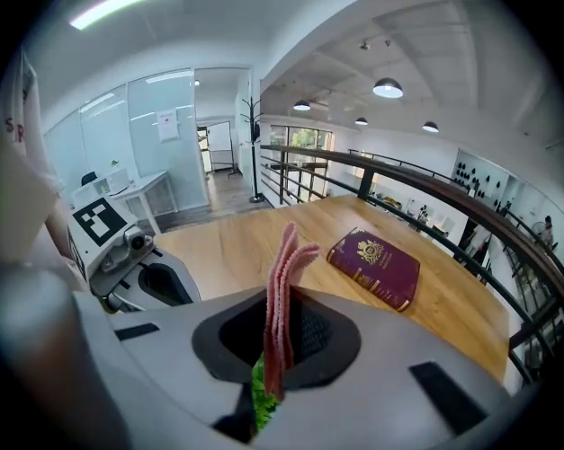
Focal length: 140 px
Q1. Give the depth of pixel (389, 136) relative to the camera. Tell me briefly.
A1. Approximately 371.5 cm.

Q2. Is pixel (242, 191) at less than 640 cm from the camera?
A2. Yes.

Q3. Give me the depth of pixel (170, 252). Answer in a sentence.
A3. The camera is 34.8 cm from pixel (170, 252).

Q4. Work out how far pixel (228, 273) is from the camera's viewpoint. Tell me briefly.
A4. Around 31.3 cm.

